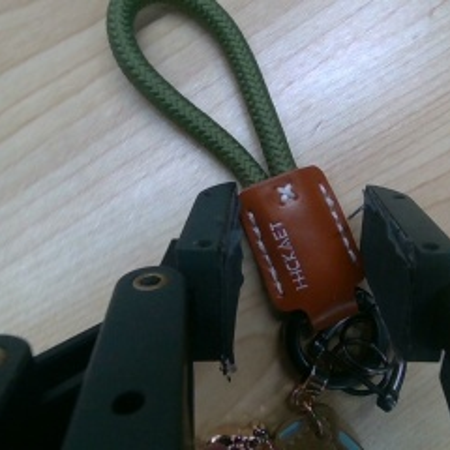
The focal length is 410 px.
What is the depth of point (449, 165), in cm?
12.0
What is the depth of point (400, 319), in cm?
8.0
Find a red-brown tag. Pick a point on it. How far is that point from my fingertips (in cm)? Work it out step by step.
Where the fingertips would meet: at (312, 232), depth ≈ 11.2 cm
Red-brown tag: at (299, 235), depth ≈ 9.5 cm
Forward = object depth − fingertip depth = 9.5 − 11.2 = -1.7 cm
Right of the fingertips ≈ -0.4 cm
Down from the fingertips ≈ 0.0 cm
Straight-line distance = √(forward² + right² + down²) = √((-1.7)² + (-0.4)² + 0.0²) = 1.7 cm
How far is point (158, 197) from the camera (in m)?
0.112
